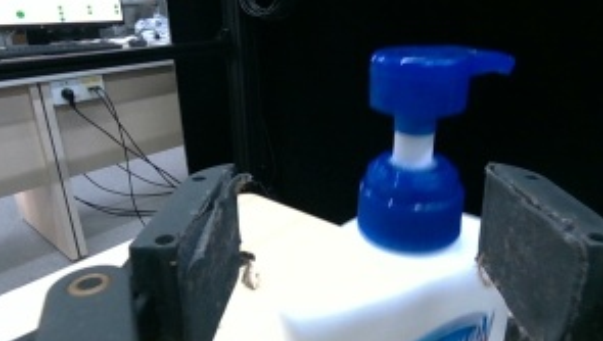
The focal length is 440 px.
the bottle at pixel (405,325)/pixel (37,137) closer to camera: The bottle at pixel (405,325).
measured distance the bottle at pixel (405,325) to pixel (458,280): 0.02 m.
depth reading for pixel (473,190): 1.15 m.
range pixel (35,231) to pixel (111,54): 1.22 m.
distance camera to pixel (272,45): 1.42 m.
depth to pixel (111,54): 1.15 m.
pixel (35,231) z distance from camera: 1.99 m.
